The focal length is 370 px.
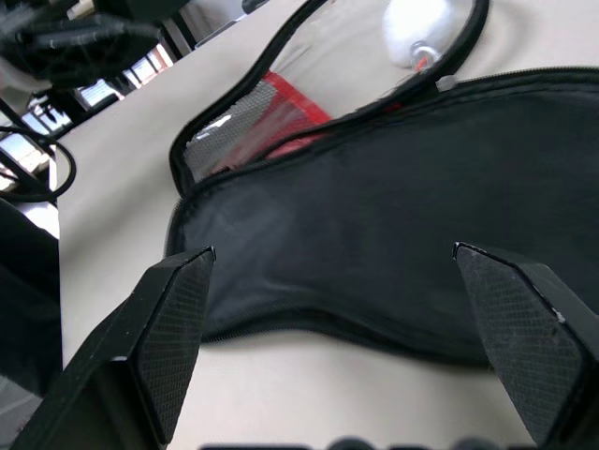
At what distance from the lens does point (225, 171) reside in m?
0.27

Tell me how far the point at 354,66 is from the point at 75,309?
11.35 inches

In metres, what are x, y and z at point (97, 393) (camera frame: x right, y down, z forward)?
(-0.030, 0.026, 0.056)

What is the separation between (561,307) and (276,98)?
0.29 metres

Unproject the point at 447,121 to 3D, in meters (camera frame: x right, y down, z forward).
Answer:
(0.088, -0.059, 0.211)

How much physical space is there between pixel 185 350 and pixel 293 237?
129mm

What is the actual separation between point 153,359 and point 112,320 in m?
0.01

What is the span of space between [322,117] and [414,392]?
0.659 feet

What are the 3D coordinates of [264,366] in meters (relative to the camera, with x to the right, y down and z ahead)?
(-0.014, 0.065, 0.170)

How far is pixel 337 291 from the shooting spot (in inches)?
6.81

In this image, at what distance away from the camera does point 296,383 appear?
0.16 m

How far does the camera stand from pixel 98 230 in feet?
1.03

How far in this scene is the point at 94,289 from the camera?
0.27 m

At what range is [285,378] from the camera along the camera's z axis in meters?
0.16

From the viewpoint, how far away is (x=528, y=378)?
0.238ft

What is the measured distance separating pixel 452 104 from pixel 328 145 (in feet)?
0.25

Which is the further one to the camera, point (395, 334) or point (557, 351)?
point (395, 334)

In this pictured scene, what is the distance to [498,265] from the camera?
0.273 ft

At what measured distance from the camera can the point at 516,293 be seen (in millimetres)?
76

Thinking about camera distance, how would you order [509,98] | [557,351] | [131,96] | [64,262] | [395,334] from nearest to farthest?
1. [557,351]
2. [395,334]
3. [509,98]
4. [64,262]
5. [131,96]

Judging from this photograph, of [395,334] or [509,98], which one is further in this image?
[509,98]

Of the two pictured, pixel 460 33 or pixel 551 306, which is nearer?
pixel 551 306

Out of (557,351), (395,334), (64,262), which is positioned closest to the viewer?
(557,351)
